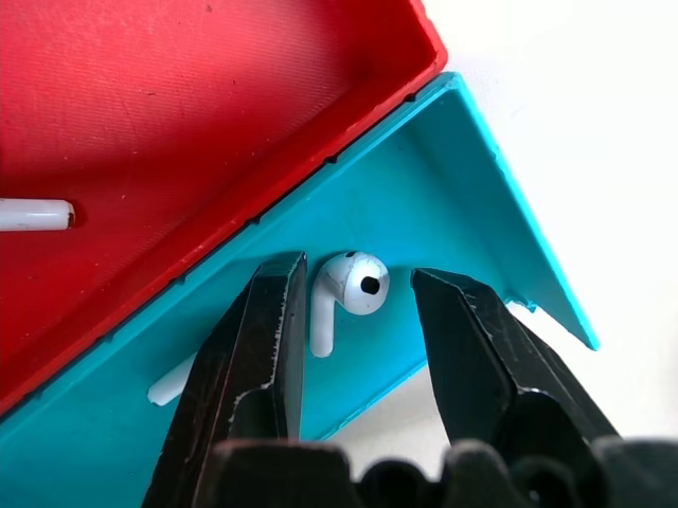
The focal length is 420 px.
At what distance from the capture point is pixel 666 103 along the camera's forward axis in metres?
0.11

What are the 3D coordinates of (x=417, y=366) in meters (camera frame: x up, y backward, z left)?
(-0.032, -0.118, -0.024)

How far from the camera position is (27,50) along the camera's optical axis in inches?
3.03

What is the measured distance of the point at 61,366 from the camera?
0.241ft

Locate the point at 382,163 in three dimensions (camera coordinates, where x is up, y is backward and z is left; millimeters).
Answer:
(21, -96, -11)

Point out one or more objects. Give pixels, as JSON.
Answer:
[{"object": "teal tray", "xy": [467, 180]}]

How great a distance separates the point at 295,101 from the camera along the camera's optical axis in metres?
0.09

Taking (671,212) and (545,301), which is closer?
(545,301)

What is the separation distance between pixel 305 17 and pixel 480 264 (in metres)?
0.07

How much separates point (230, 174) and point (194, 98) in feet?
0.06

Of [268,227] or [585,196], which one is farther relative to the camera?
[585,196]

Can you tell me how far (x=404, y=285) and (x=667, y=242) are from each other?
0.289 feet

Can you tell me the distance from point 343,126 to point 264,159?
26 millimetres

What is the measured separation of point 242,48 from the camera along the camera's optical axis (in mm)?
85

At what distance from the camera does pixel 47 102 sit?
0.263 ft

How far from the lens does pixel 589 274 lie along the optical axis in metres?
0.12

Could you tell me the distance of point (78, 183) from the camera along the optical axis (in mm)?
87

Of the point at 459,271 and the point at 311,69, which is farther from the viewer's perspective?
the point at 459,271
